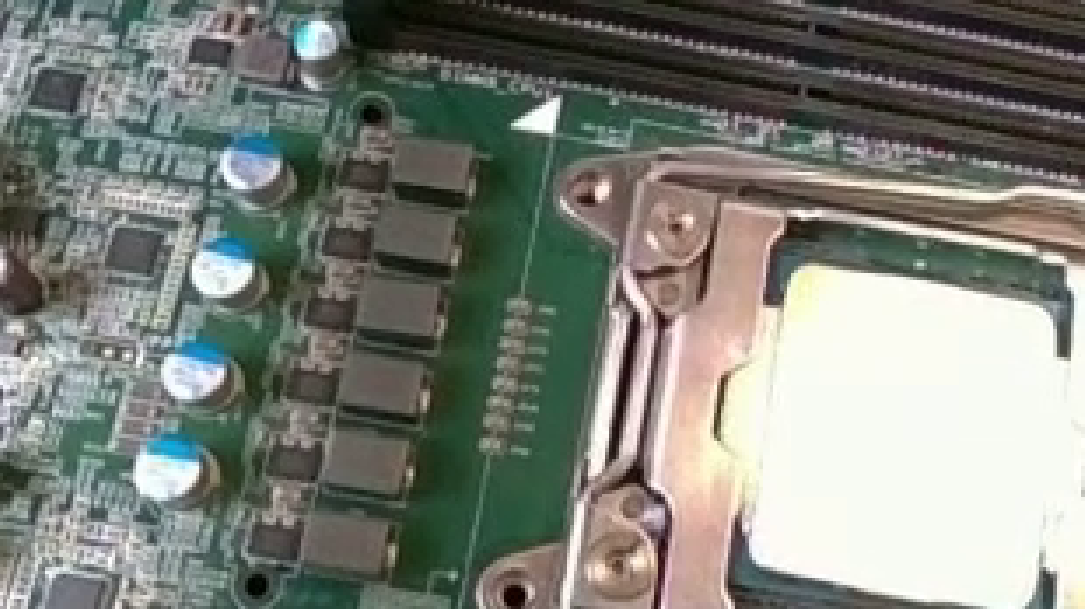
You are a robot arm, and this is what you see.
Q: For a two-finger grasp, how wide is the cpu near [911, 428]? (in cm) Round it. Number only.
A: 4
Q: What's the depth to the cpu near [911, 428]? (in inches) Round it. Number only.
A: 7
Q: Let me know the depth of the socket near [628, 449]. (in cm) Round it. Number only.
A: 18
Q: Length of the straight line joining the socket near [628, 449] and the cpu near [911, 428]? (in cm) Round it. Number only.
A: 4
